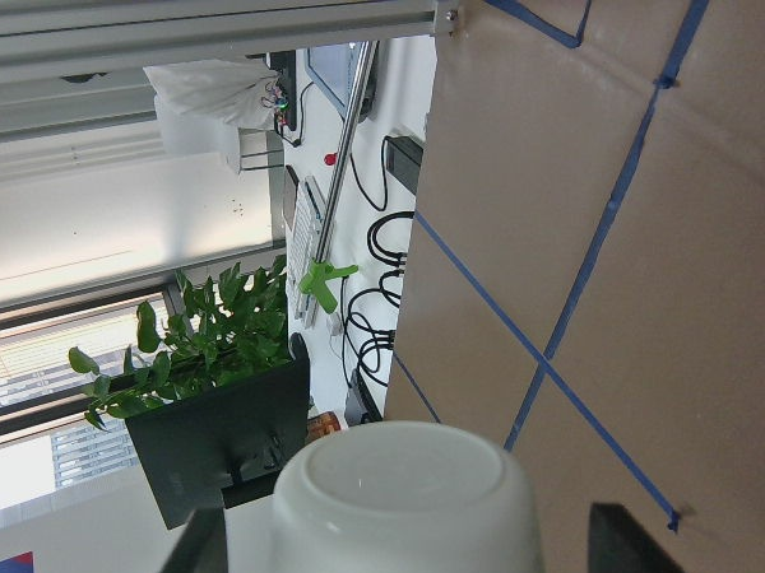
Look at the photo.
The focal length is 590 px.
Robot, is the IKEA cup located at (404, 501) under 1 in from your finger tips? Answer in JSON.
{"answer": false}

